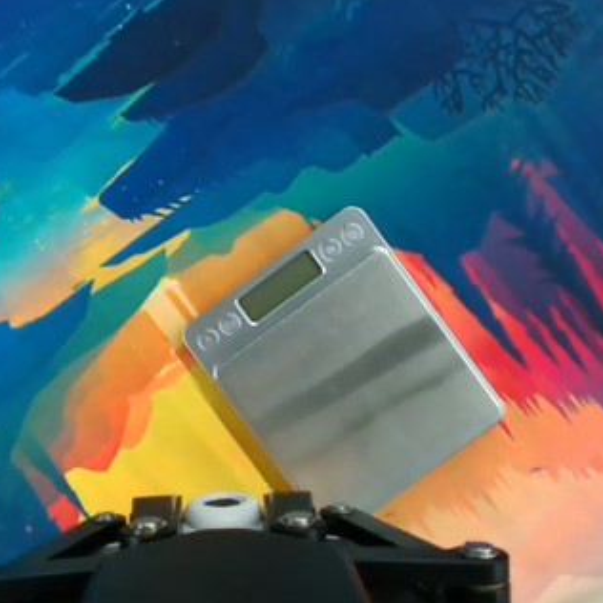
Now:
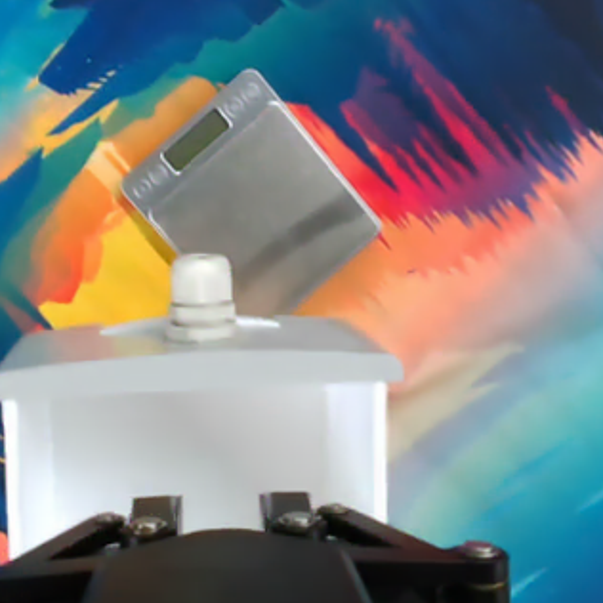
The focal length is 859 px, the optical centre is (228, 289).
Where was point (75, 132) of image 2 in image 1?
[134, 265]
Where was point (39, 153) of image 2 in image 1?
[88, 287]
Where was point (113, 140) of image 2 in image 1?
[179, 277]
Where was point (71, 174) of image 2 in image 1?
[124, 315]
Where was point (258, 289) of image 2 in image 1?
[341, 475]
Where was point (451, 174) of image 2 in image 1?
[596, 352]
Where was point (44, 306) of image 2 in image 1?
[73, 473]
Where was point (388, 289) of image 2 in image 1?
[507, 489]
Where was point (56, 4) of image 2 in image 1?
[129, 115]
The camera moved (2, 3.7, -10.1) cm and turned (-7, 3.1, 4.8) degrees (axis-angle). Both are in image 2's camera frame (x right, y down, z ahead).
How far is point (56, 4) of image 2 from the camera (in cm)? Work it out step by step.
In image 1: (129, 115)
Lens distortion: small
Without the rotation = (129, 115) rotated by (7, -3.1, -4.8) degrees = (58, 12)
Shift in y = 12 − 4 = 8 px, too small to triangulate
Depth ≈ 50.6 cm
